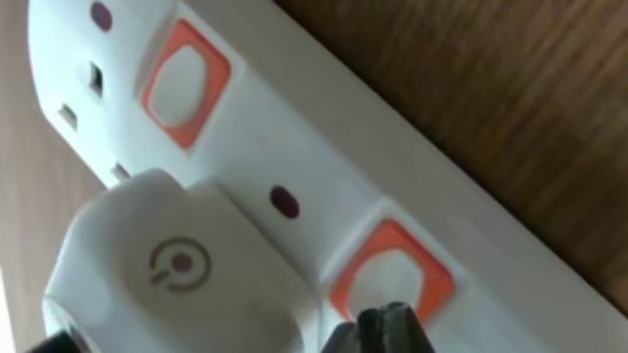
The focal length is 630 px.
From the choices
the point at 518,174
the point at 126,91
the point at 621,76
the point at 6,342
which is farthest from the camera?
the point at 6,342

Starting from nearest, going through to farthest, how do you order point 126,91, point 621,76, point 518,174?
point 621,76
point 518,174
point 126,91

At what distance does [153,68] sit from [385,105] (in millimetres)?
45

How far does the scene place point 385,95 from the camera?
0.117m

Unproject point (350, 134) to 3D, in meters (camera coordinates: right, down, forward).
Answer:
(0.007, -0.007, 0.108)

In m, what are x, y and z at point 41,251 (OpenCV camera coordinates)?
(-0.136, 0.037, 0.334)

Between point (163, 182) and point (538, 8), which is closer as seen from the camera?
point (538, 8)

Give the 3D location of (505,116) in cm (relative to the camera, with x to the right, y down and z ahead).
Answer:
(3.2, -1.0, 10.1)

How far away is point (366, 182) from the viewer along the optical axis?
10.3cm

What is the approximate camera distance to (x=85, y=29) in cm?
13.2

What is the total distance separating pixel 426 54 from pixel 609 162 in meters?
0.035

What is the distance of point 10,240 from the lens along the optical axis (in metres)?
0.368

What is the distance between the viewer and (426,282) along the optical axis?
101 millimetres

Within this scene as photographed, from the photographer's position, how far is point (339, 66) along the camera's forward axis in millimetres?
118

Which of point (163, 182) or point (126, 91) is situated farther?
point (126, 91)

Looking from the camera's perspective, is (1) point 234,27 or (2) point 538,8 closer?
(2) point 538,8

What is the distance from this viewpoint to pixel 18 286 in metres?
0.405

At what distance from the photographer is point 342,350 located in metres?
0.083

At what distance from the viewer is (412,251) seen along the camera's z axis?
0.101m

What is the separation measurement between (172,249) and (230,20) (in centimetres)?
4.4

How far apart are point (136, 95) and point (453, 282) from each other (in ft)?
0.238

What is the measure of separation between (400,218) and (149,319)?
4.1cm

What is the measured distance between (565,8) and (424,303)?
0.166ft
